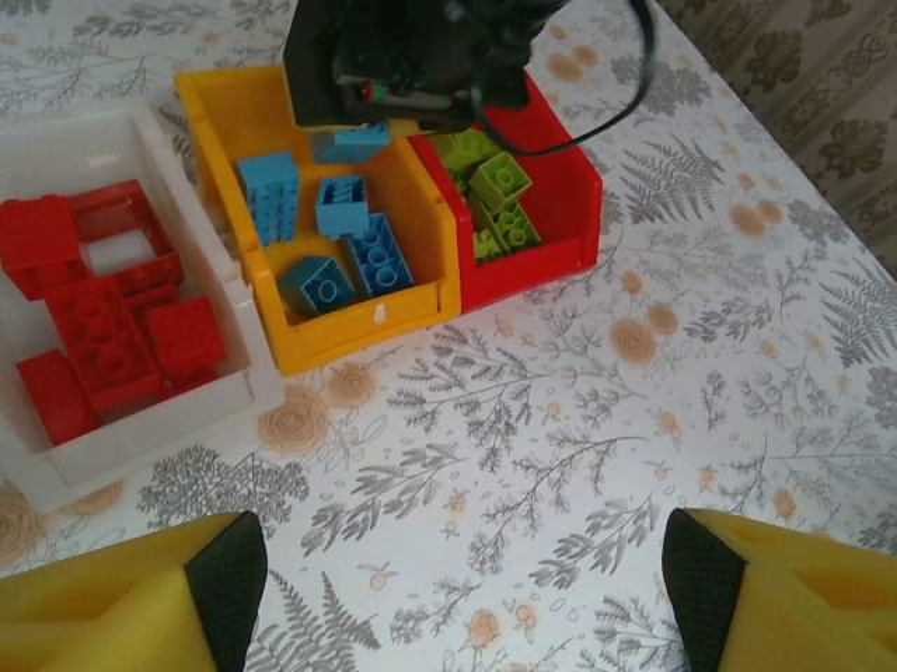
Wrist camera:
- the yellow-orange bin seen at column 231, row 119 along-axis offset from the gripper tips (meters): 0.296
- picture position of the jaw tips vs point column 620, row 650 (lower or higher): higher
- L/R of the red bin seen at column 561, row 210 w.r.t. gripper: right
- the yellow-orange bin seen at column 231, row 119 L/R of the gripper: left
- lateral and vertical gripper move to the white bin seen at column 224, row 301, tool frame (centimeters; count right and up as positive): [-11.7, -3.1]
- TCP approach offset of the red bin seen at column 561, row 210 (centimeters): 33.7
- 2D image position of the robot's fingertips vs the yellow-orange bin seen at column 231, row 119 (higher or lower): lower
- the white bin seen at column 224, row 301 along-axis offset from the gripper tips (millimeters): 183
